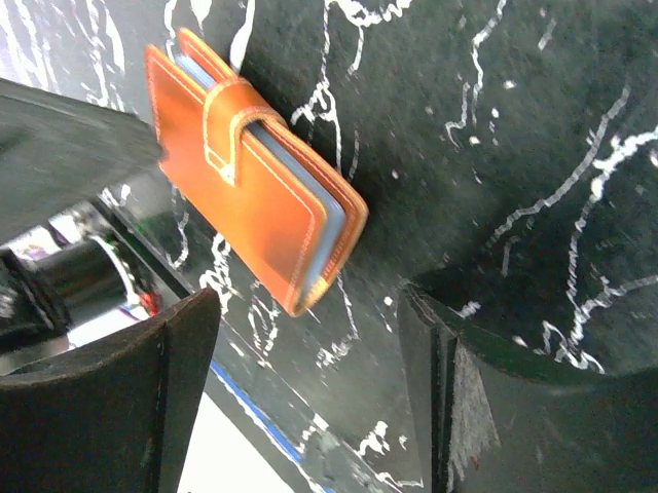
1. How close are the fingertips to the small orange-brown leather bifold wallet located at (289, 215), distance-wise?
Options: 0.017 meters | 0.032 meters
0.032 meters
